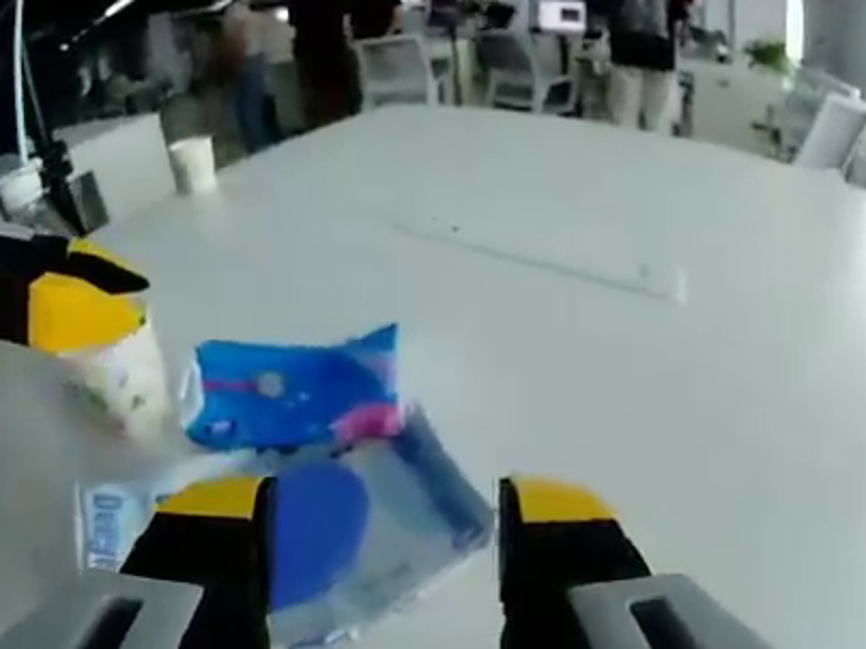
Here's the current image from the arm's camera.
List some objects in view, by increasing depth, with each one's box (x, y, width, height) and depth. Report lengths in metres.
clear blue plastic package: [269, 408, 225, 241], 0.196 m
white cup: [62, 316, 110, 131], 0.239 m
clear blue plastic package: [183, 325, 219, 124], 0.271 m
white cup: [168, 135, 49, 61], 0.654 m
white office chair: [475, 30, 103, 84], 2.591 m
white office chair: [355, 34, 92, 76], 2.658 m

